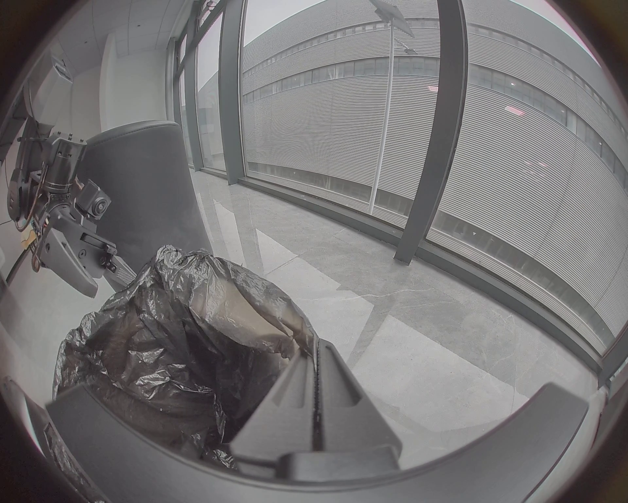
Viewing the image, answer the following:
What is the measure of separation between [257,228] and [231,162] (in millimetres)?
933

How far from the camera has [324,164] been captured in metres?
0.80

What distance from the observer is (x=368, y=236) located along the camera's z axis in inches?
27.97

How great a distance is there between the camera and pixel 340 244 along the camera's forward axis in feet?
2.16

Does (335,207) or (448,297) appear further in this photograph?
(335,207)

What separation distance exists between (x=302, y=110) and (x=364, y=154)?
1.414 feet

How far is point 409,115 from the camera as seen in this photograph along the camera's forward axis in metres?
0.44

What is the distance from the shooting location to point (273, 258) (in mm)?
577

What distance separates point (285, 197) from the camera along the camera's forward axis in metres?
1.02

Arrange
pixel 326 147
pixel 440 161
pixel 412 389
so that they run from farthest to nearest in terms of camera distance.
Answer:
pixel 326 147, pixel 440 161, pixel 412 389

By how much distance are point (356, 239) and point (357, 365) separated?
0.48m

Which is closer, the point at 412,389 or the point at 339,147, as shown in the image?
the point at 412,389

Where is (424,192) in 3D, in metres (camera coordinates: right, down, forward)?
(0.339, -0.183, 0.443)

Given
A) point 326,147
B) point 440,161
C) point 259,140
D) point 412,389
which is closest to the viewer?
point 412,389

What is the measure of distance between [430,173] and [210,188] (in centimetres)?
158.3

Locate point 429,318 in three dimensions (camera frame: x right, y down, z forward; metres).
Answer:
(0.313, 0.179, 0.384)

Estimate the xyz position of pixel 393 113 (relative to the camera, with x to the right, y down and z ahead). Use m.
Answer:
(0.293, -0.510, 0.475)

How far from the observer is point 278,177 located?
42.84 inches

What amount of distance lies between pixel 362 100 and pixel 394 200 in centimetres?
43.3

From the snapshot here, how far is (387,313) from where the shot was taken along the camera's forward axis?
408mm

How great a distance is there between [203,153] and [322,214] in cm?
219.7

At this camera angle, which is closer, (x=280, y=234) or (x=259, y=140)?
(x=280, y=234)

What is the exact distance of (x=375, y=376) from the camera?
285mm
